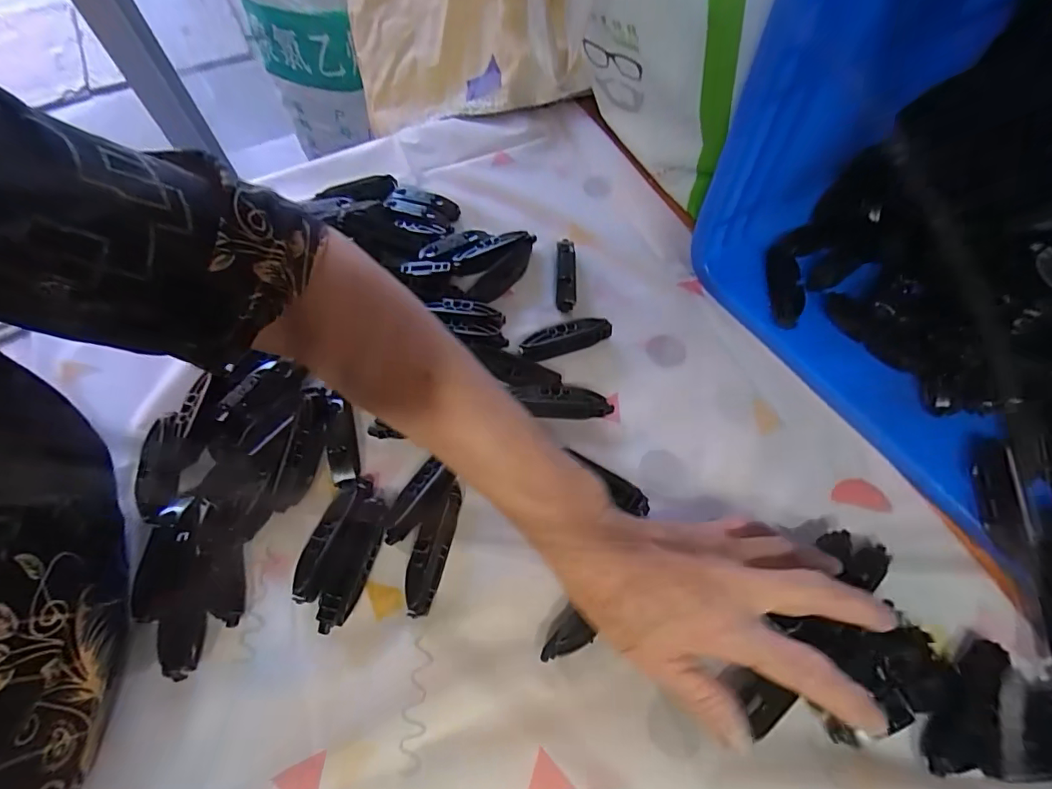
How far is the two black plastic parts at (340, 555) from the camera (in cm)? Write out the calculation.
Endpoints: (384, 499), (319, 632)
True size ≈ 9.6 cm
Apparent size = sqrt((384 - 319)^2 + (632 - 499)^2) = 148 px
Focal length ≈ 490 px
Depth = focal length * true size / apparent size = 490 * 9.6 / 148 = 31.8 cm
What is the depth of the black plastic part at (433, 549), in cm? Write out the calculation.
Endpoints: (454, 481), (414, 617)
True size ≈ 9.2 cm
Apparent size = sqrt((454 - 414)^2 + (617 - 481)^2) = 142 px
Depth = focal length * true size / apparent size = 490 * 9.2 / 142 = 31.7 cm
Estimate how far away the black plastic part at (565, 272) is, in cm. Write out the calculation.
Endpoints: (566, 239), (565, 313)
True size ≈ 6.6 cm
Apparent size = sqrt((566 - 565)^2 + (313 - 239)^2) = 74 px
Depth = focal length * true size / apparent size = 490 * 6.6 / 74 = 43.7 cm
